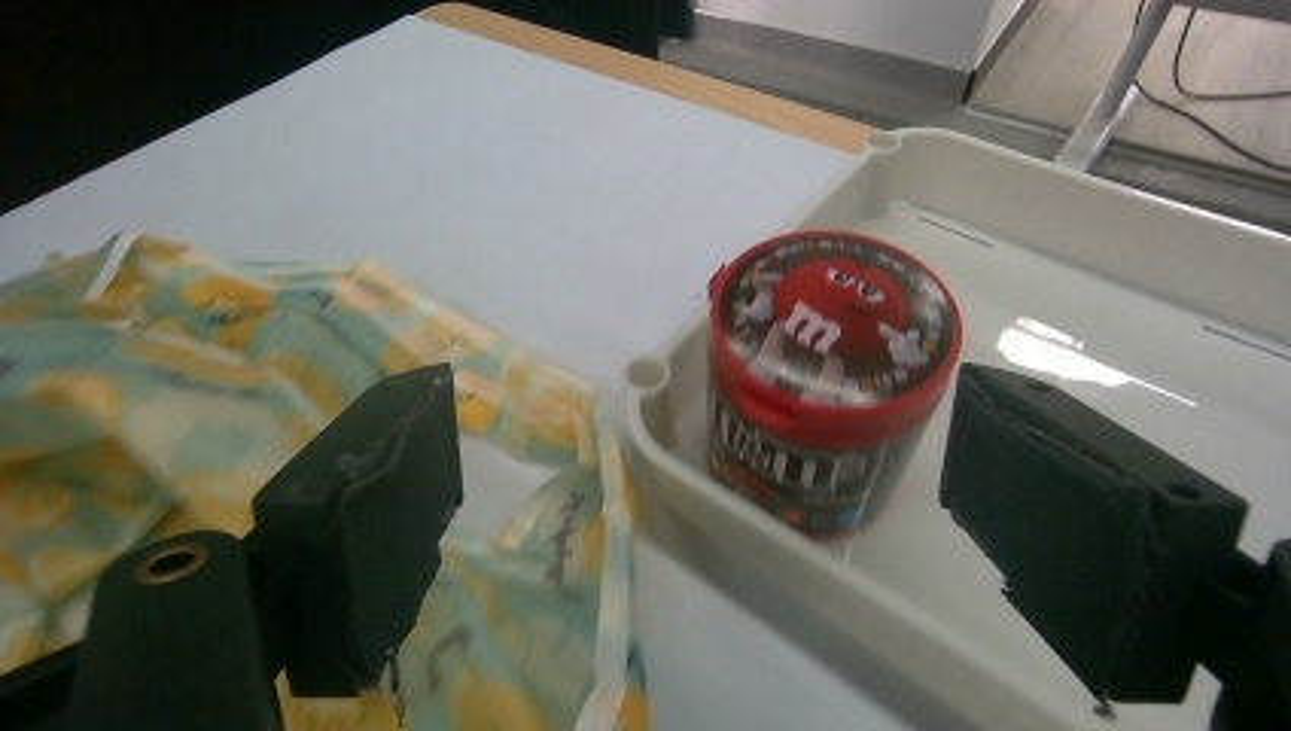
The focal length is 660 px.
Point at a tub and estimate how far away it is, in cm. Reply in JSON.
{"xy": [829, 379], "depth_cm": 15.8}
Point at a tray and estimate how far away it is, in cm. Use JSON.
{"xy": [1067, 196], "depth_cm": 26.9}
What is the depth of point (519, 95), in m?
0.412
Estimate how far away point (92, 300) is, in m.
0.242
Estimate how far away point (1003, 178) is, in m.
0.282
